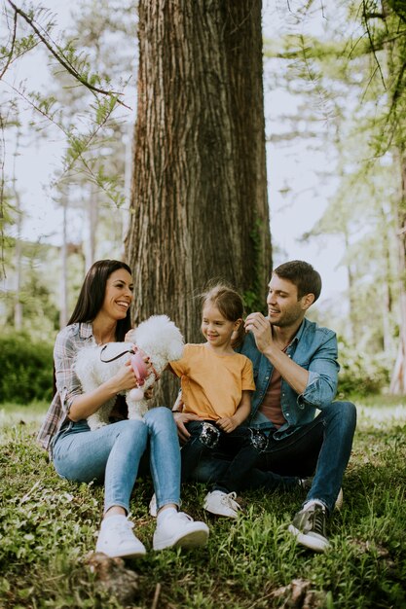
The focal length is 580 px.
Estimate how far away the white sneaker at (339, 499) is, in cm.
348.0
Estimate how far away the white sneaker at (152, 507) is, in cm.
324.0
